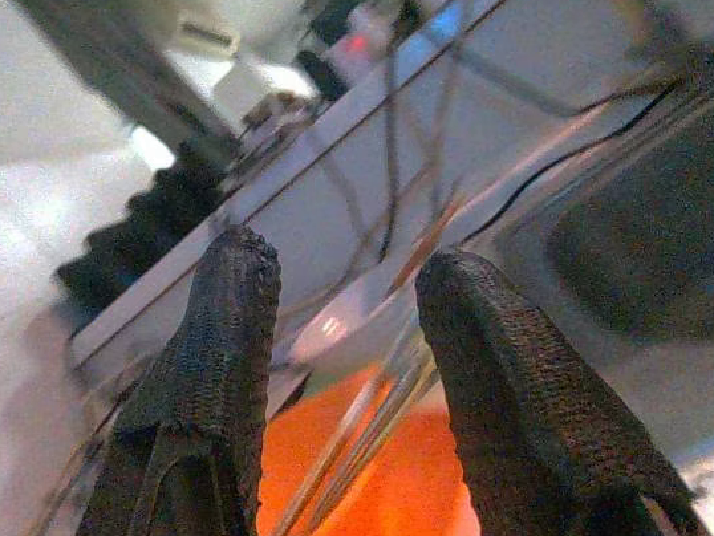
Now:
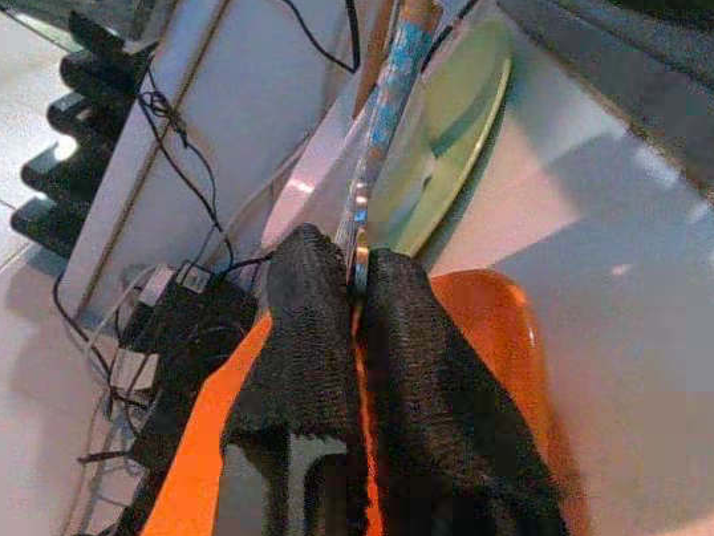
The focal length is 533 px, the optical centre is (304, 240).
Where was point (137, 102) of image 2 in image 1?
[209, 218]
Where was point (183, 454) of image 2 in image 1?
hidden
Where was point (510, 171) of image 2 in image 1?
hidden
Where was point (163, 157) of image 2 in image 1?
hidden
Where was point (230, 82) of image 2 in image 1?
[284, 229]
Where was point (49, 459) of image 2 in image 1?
[16, 488]
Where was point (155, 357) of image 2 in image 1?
hidden
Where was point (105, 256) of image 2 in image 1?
[127, 326]
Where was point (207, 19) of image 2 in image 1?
[285, 182]
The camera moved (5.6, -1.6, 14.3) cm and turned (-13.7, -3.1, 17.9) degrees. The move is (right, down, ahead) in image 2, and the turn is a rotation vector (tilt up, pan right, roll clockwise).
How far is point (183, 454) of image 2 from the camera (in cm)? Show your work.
Same point in image 1: hidden, so can't triangulate
Estimated depth ≈ 27.1 cm
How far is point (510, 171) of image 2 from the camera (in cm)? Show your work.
Same point in image 1: hidden, so can't triangulate
Estimated depth ≈ 25.2 cm
